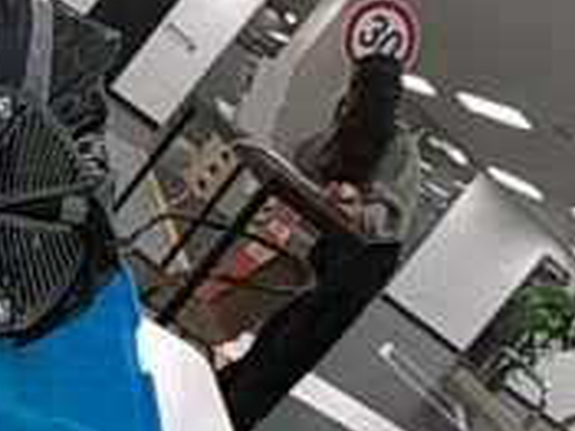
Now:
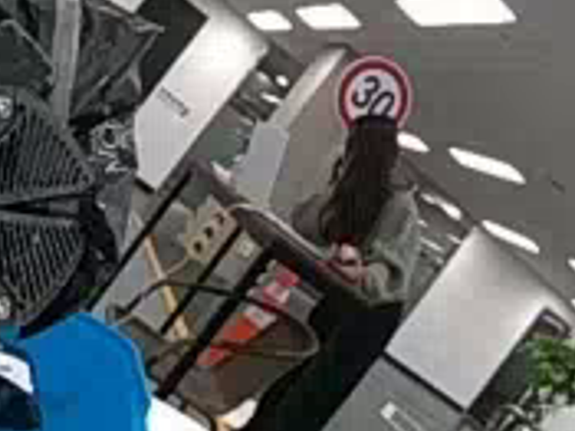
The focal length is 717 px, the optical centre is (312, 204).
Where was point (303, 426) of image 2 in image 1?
[300, 359]
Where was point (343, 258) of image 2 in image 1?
[342, 196]
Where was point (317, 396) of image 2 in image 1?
[314, 332]
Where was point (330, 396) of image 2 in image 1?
[326, 332]
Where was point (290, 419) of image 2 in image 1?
[287, 353]
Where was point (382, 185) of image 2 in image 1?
[384, 126]
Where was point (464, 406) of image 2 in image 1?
[461, 347]
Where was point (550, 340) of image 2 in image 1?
[548, 287]
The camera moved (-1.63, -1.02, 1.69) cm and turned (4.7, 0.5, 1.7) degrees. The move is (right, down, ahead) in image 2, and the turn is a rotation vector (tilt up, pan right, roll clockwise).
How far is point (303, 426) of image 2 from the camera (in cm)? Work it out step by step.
Match in image 1: (300, 359)
Lens distortion: small
Corrected for the turn = (300, 359) rotated by (-4.7, -0.5, -1.7) degrees = (299, 422)
Disparity in x = 299 - 303 = -4 px, too small to triangulate
Depth ≈ 228.3 cm
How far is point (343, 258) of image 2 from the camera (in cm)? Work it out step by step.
Match in image 1: (342, 196)
Lens distortion: small
Corrected for the turn = (342, 196) rotated by (-4.7, -0.5, -1.7) degrees = (336, 254)
Disparity in x = 336 - 343 = -7 px, too small to triangulate
Depth ≈ 201.5 cm
